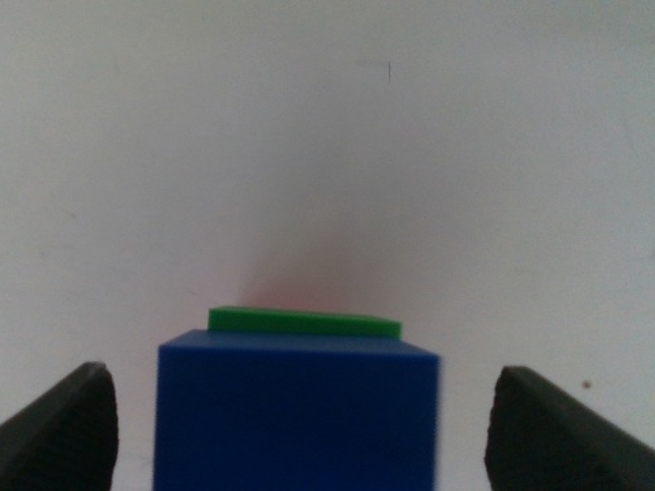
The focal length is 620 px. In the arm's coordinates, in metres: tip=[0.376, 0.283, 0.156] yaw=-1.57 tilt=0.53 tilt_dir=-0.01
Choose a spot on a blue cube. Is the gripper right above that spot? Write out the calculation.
Blue cube: at (296, 415)
Spot straight below the gripper: (296, 411)
Error right in the picture ≈ 0.000 m
Error up in the picture ≈ -0.001 m
Picture right, in the arm's axes = (cos(yaw), sin(yaw)) = (cos(-1.57), sin(-1.57)) = (0.001, -1.000)
Picture up, in the arm's axes = (-sin(yaw), cos(yaw)) = (1.000, 0.001)
Move = error right × picture right + error up × picture up = 0.000 × (0.001, -1.000) + (-0.001) × (1.000, 0.001) = (-0.001, 0.000) m
Goal = tip + move = (0.376, 0.283) + (-0.001, 0.000) = (0.375, 0.283) m
Length of the move = √((-0.001)² + 0.000²) = 0.001 m
Lined up (within 0.02 m)? 0.001 < 0.02, so yes
